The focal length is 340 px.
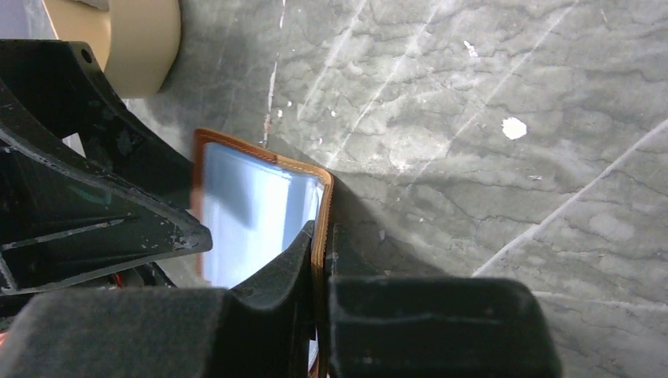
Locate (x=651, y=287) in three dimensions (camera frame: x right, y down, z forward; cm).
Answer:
(8.8, 2.8, 9.6)

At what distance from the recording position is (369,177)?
5.90 inches

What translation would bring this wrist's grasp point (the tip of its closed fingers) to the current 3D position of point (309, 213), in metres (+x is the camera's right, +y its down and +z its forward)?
(-0.009, -0.006, 0.018)

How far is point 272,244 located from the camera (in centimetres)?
18.8

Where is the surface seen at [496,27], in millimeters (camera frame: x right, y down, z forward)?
(50, -50, 107)

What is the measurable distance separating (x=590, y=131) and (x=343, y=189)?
97mm

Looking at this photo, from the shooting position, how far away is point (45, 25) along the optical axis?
0.41 m

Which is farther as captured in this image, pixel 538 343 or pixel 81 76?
pixel 81 76

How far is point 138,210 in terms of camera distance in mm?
157

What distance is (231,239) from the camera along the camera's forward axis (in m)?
0.21

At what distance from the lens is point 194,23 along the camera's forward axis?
0.21 m

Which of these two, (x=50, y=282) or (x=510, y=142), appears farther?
(x=50, y=282)

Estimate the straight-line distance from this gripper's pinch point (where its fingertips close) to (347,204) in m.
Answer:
0.02

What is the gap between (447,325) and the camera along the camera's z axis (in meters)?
0.03

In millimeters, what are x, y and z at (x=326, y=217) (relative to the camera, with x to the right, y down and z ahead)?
(-6, 13, 143)

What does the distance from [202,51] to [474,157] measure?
0.18 m

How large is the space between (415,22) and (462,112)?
1.47 inches

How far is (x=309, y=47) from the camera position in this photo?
0.515 feet

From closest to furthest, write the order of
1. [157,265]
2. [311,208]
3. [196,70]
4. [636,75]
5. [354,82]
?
1. [636,75]
2. [354,82]
3. [311,208]
4. [196,70]
5. [157,265]

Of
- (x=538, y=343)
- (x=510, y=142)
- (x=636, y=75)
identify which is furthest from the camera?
(x=510, y=142)

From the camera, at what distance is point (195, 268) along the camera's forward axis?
27.7 cm

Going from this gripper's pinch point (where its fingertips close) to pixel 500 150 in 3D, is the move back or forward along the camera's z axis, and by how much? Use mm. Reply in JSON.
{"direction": "back", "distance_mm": 35}

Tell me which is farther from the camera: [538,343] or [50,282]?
[50,282]

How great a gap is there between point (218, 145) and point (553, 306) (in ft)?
0.59

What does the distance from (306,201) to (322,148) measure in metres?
0.03

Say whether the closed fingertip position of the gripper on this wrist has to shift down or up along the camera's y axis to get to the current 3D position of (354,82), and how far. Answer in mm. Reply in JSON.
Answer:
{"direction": "up", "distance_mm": 63}

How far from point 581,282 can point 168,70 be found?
0.834 ft
